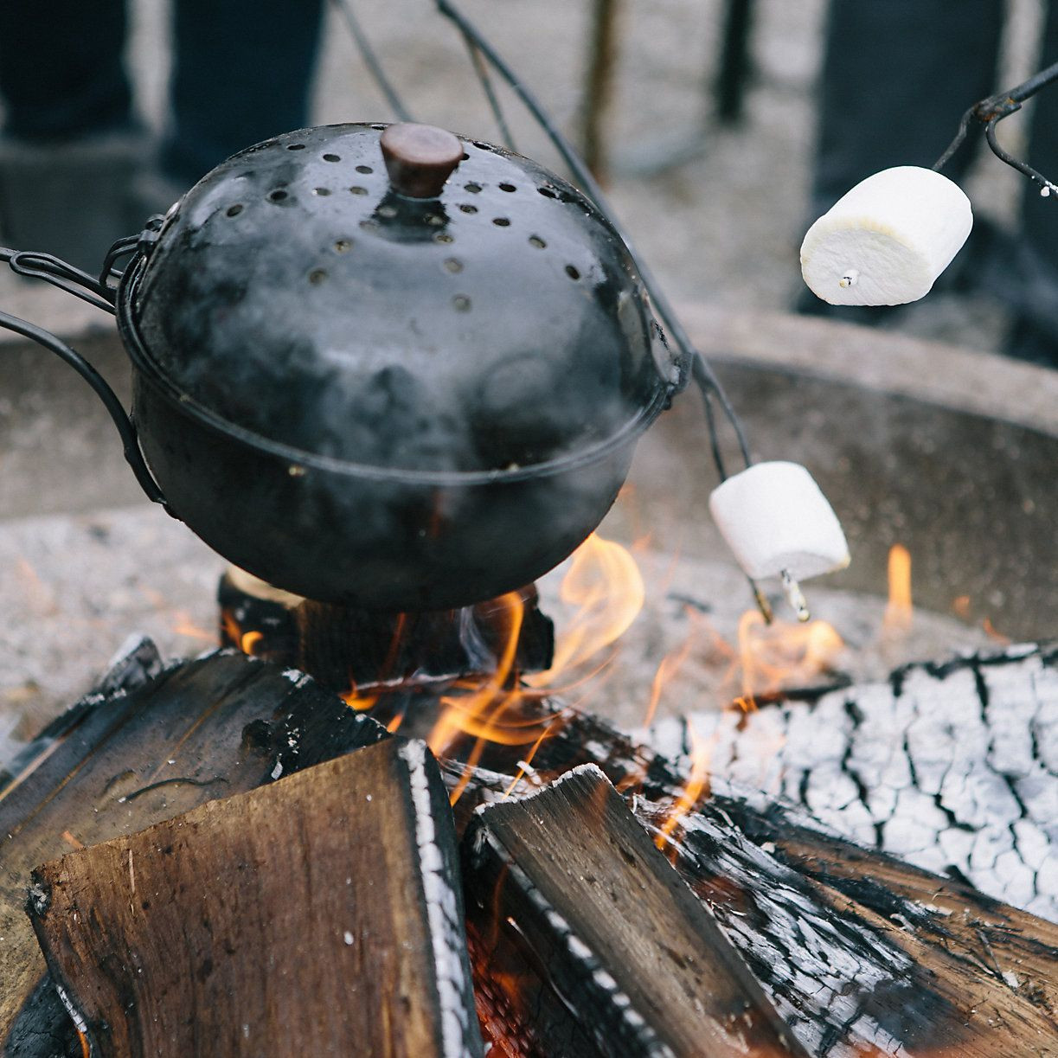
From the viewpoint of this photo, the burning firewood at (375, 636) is 685 mm away.
